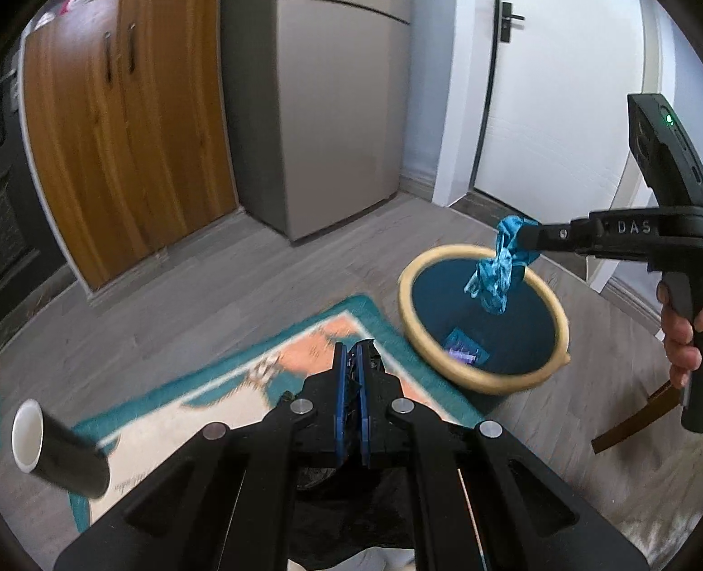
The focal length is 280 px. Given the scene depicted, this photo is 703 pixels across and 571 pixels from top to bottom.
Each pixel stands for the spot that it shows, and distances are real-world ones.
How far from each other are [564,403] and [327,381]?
681 millimetres

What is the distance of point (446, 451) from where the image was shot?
0.060 meters

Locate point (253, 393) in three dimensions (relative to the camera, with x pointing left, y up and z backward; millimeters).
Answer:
(108, -119, -278)

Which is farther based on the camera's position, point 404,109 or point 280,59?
point 404,109

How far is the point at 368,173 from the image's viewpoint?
3.029 ft

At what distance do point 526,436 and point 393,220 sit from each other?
32.60 inches

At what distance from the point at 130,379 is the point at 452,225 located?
1152mm

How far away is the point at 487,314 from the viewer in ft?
1.579

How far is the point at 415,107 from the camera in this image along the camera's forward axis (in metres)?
0.935

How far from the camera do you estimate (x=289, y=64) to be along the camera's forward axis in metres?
0.502

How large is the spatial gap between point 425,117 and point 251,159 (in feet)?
2.253

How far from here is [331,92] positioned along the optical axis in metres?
0.632

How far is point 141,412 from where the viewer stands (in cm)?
23.5

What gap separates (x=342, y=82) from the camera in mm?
634

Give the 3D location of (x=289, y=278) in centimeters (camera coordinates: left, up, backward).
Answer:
(17.3, 1.8, -76.0)

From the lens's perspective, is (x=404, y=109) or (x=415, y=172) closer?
(x=404, y=109)

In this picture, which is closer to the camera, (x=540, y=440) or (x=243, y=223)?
(x=540, y=440)
